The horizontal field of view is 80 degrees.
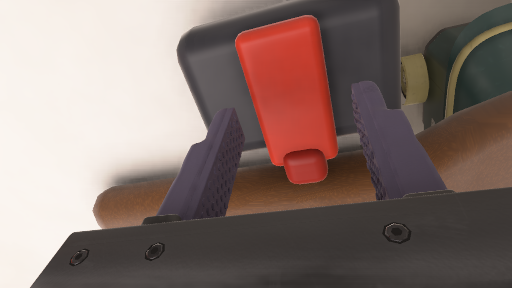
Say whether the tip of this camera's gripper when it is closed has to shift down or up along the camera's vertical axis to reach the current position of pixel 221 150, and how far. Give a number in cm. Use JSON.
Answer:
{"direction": "down", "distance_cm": 1.8}

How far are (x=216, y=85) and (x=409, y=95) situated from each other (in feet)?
2.678

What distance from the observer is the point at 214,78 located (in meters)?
0.181

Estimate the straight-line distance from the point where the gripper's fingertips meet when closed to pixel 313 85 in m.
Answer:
0.026

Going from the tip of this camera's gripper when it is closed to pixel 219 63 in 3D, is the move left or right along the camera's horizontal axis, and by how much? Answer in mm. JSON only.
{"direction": "left", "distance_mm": 40}

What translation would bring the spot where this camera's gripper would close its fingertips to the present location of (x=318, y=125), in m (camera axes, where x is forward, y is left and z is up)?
(0.029, -0.018, -0.004)

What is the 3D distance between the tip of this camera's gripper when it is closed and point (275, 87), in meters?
0.026

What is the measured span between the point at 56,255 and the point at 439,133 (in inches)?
9.97

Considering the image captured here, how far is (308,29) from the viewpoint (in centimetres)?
15.0

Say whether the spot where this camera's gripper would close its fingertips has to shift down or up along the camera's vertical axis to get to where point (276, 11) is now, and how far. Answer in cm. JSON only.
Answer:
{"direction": "up", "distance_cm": 5.6}

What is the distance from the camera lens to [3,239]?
0.407 meters

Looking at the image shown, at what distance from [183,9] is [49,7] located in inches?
3.94

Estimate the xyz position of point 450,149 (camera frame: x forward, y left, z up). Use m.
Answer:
(0.228, -0.146, -0.004)

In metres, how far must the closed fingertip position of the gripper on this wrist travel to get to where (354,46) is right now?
0.051

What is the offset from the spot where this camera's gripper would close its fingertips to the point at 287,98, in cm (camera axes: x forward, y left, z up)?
(2.1, 0.1, 1.1)

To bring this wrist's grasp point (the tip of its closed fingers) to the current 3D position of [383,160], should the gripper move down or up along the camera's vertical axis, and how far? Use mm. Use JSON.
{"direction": "down", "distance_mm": 20}

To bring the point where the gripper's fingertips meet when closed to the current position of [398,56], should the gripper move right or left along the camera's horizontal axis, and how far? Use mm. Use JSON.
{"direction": "right", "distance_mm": 60}

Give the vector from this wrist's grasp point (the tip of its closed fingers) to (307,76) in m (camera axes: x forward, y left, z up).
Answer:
(0.013, -0.009, 0.021)

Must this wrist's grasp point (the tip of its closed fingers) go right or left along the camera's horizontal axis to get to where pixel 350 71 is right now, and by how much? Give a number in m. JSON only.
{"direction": "right", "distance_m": 0.034}

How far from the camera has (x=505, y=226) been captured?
51 mm
